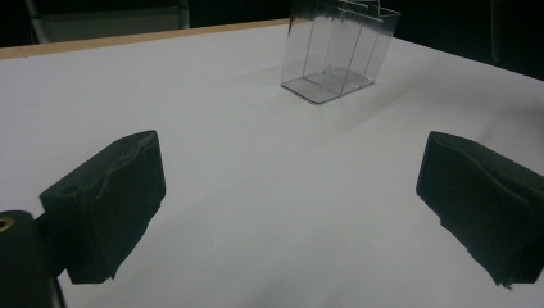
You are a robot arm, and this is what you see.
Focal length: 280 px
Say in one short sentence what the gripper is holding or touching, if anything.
The gripper isn't holding or touching anything.
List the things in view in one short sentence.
A clear plastic container with dividers sits on a white table, with two dark gripper fingers in the foreground.
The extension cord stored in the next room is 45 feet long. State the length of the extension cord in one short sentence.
The extension cord is 45 feet long.
Would you say the organizer at pixel (340, 51) sits under 100 mm away from the camera?
no
Give me the difference in range between the point at (191, 23) and the point at (408, 135), the first being farther. Answer in a sentence.
With the point at (408, 135) set to zero depth, the point at (191, 23) sits at 1355 mm.
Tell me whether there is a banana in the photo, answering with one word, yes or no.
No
